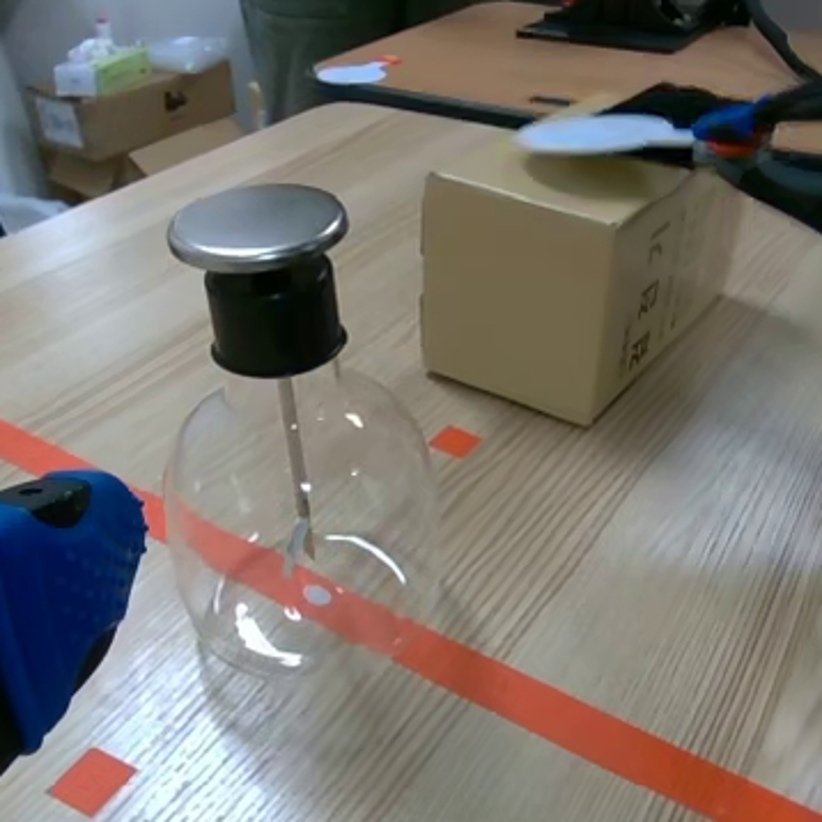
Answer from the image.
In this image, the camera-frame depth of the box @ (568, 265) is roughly 389 millimetres.
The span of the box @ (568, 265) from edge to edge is 117 millimetres.
